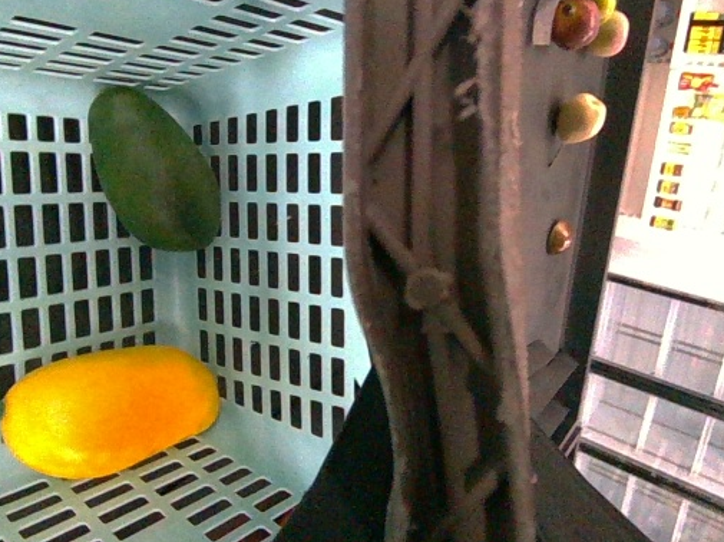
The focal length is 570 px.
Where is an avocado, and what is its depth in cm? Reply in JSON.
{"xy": [155, 167], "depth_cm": 30.4}
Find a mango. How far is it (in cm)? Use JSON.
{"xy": [106, 410], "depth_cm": 29.8}
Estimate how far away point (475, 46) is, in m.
0.070
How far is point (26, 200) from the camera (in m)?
0.297
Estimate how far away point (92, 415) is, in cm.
29.3
